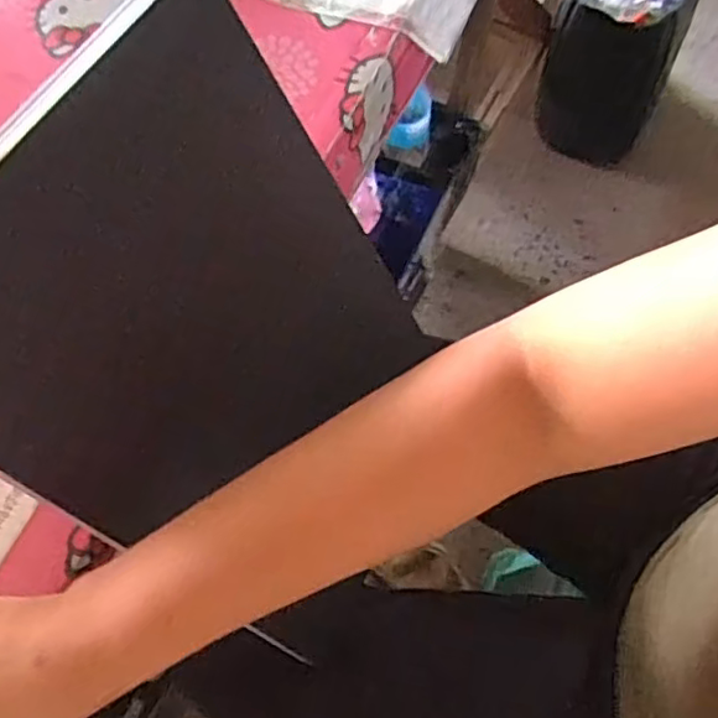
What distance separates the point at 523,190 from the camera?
1.497 m

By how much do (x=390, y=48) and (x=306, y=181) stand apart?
5.16 inches

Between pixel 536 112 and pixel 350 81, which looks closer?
pixel 350 81

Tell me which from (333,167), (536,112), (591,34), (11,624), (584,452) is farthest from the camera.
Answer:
(536,112)

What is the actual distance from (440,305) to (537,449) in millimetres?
1065

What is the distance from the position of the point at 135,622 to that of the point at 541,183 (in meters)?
1.389

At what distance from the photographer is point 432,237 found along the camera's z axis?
3.787 feet

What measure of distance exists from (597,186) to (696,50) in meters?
0.397

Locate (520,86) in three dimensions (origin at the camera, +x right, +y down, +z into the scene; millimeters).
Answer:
(306, -515, 1353)

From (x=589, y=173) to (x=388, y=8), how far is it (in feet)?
3.640

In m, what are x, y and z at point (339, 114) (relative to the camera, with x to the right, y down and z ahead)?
(-0.013, -0.165, 0.489)

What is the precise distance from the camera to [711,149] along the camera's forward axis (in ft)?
5.008

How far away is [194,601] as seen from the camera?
0.299m

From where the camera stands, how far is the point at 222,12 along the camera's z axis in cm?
38.7

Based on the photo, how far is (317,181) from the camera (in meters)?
0.472

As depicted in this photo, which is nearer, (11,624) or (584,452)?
(11,624)

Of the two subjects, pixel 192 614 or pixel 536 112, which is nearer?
pixel 192 614

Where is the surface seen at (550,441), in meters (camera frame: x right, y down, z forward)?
(0.085, 0.036, 0.318)

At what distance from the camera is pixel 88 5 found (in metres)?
0.544

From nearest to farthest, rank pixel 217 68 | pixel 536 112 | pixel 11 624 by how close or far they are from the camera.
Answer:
pixel 11 624 → pixel 217 68 → pixel 536 112

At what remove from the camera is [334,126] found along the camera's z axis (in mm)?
489

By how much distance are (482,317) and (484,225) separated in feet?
0.633

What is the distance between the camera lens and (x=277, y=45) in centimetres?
52.2
